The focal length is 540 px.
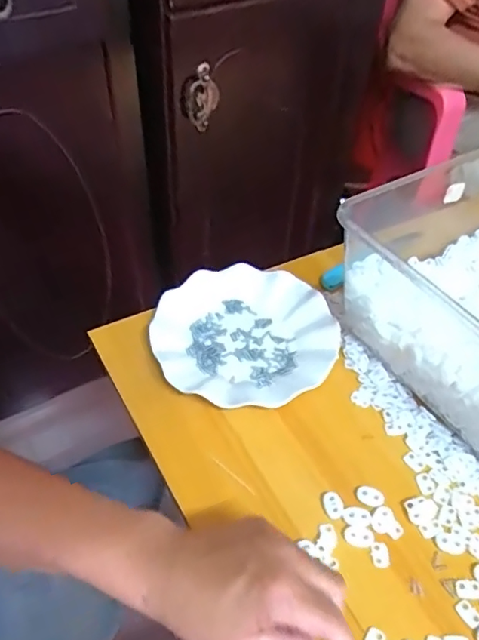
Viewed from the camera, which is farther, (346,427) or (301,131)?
(301,131)

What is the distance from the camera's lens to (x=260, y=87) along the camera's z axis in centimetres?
83.1

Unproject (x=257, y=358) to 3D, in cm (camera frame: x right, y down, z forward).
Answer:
(1.8, 4.1, 53.9)

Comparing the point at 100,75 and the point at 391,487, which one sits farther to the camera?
the point at 100,75

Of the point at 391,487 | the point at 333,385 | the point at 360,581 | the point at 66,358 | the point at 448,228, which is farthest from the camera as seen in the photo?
the point at 66,358

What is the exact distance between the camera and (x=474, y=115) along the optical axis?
994 millimetres

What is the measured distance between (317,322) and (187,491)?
0.735ft

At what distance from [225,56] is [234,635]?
28.20 inches

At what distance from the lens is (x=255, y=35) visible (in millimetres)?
759

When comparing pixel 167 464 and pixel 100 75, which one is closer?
pixel 167 464

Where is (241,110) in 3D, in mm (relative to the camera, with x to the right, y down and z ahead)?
(2, -314, 852)

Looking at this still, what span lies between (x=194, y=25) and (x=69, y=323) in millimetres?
537

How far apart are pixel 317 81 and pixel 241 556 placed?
2.424 feet

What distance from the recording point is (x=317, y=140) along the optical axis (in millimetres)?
932

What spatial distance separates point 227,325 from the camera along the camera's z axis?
1.871 ft

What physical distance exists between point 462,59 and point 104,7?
2.094ft

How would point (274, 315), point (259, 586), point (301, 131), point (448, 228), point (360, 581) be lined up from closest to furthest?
point (259, 586) < point (360, 581) < point (274, 315) < point (448, 228) < point (301, 131)

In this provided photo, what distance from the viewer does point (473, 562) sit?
404 mm

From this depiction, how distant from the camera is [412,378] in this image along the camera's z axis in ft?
1.642

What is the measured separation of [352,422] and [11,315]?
0.695 m

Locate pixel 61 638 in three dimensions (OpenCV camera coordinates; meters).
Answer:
(-0.166, 0.296, 0.475)

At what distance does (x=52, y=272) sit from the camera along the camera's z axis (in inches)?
37.09

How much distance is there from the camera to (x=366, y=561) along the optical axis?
1.321 feet
